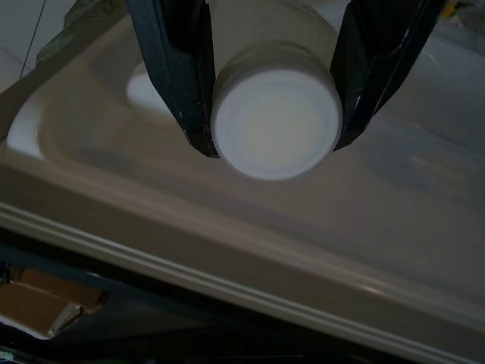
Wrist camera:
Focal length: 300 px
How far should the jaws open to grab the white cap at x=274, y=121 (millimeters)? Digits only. 33
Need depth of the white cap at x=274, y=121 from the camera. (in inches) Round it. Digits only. 3
